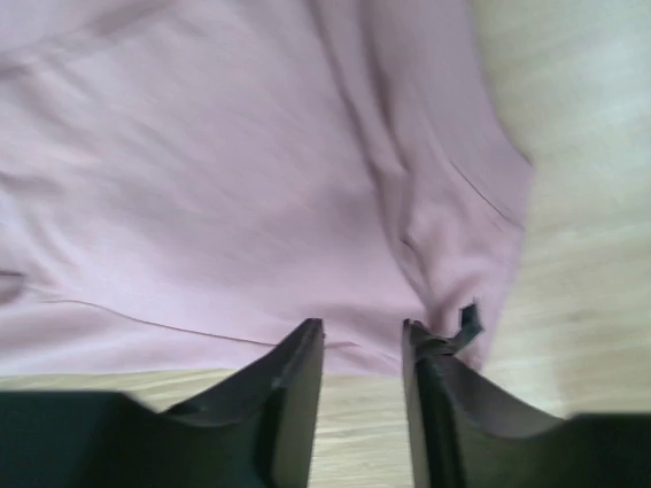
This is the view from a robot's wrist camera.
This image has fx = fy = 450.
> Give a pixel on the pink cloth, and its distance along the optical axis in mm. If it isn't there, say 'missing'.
x=229, y=195, 211 millimeters
